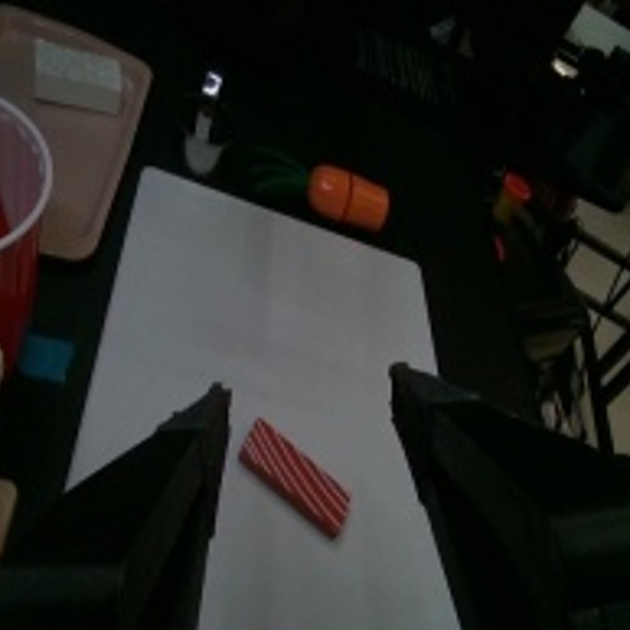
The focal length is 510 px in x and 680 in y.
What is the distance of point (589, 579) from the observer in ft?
0.237

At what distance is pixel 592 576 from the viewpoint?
7.2 centimetres

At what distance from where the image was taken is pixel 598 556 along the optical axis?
72 millimetres

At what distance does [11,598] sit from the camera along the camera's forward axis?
0.068 meters
